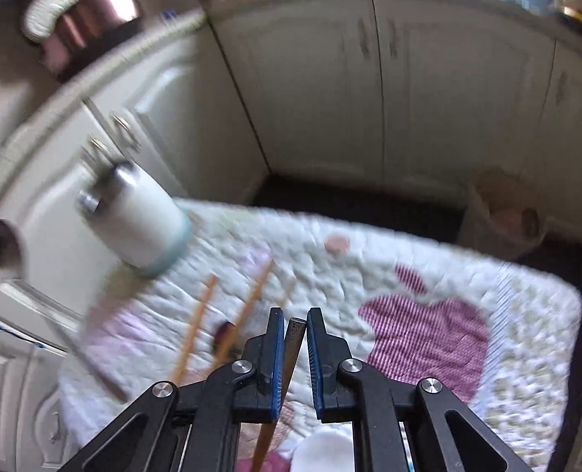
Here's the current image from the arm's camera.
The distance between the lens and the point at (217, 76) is 649 mm.
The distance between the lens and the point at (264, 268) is 262 mm.
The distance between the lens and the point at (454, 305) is 190 mm.
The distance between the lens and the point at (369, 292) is 220 mm.
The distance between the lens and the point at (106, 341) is 254 mm.
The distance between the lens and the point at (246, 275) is 263 mm.
